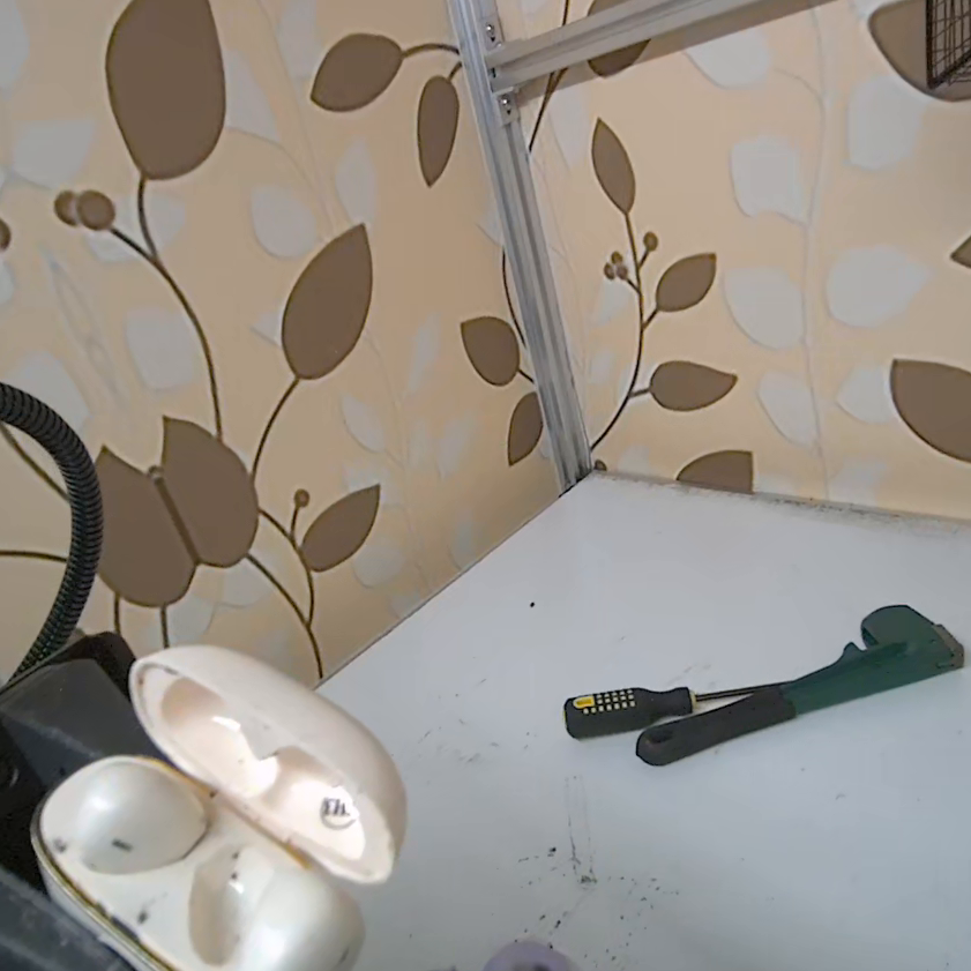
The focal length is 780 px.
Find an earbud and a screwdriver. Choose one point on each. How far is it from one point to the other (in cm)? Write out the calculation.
Earbud: pixel (127, 809), depth ≈ 11.5 cm
Screwdriver: pixel (605, 714), depth ≈ 55.1 cm
Gap across the image ≈ 15.3 cm
Depth gap = 55.1 - 11.5 = 43.6 cm
Straight-line distance = √(gap across the image² + depth gap²) = √(15.3² + 43.6²) = 46.2 cm
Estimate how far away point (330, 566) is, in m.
0.797
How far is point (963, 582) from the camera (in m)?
0.600
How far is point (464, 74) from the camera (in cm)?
80.5
